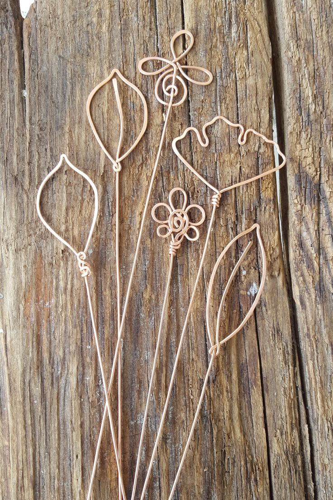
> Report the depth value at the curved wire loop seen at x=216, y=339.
From where the picture was taken, the curved wire loop seen at x=216, y=339 is about 13.4 inches away.
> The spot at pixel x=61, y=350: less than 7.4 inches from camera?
No.
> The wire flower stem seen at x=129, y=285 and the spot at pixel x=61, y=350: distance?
Taking depth into account, the wire flower stem seen at x=129, y=285 and the spot at pixel x=61, y=350 are 2.1 inches apart.
